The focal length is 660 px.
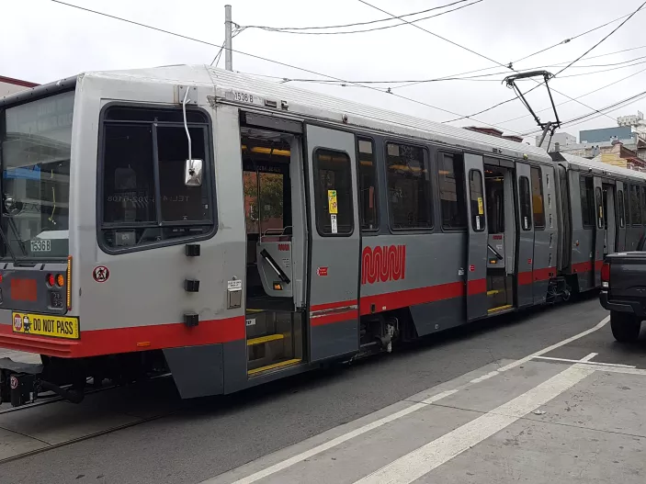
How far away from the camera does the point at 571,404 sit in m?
6.90

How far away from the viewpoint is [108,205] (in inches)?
231

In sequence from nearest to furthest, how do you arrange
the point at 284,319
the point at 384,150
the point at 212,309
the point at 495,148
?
1. the point at 212,309
2. the point at 284,319
3. the point at 384,150
4. the point at 495,148

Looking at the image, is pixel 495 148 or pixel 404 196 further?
pixel 495 148

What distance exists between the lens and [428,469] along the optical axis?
16.5 feet

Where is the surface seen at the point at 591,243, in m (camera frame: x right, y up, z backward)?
(6.49, -0.04, -16.35)

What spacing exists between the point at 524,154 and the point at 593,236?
4400 millimetres

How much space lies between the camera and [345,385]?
8.02 metres

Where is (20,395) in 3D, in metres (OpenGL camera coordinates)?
(-2.74, -1.39, -5.87)

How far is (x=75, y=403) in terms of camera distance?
671cm

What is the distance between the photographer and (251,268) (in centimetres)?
812

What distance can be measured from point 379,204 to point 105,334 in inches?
166

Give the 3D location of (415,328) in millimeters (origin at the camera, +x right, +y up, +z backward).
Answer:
(1329, -1241, -9575)

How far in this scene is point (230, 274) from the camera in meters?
6.48

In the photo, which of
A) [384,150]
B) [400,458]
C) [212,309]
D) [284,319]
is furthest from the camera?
[384,150]

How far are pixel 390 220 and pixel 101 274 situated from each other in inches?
171

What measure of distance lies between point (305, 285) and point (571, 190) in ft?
32.1

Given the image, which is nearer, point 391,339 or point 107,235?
point 107,235

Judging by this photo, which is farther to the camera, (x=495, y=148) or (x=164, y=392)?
(x=495, y=148)

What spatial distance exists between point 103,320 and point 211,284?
3.56ft

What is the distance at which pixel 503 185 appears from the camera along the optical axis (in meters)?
12.7

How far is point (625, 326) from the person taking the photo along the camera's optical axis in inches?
399

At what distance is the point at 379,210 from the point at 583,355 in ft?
11.9
